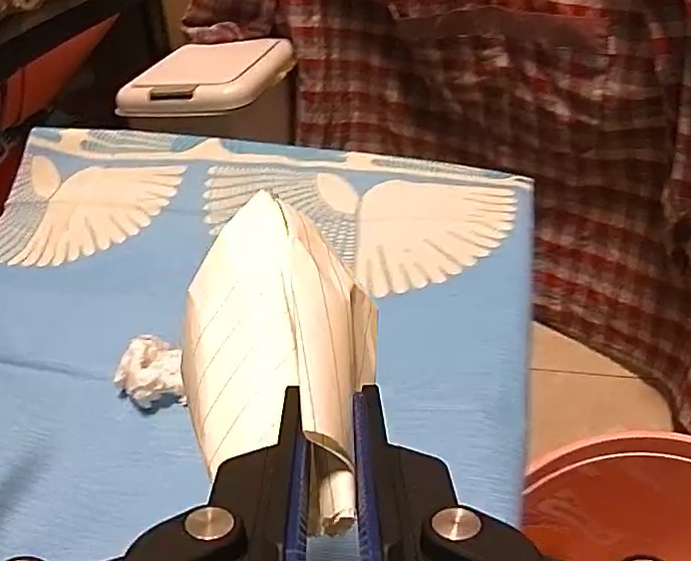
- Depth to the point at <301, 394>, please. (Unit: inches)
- Roughly 4.6 in from the viewpoint.
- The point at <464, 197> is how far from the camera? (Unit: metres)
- 0.503 m or so.
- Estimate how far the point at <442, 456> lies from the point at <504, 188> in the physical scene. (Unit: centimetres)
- Close to 28.6 cm.
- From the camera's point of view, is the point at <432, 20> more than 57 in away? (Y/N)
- N
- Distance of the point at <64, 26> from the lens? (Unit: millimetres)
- Maybe 651 mm.
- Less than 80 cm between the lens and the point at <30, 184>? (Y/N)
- Y
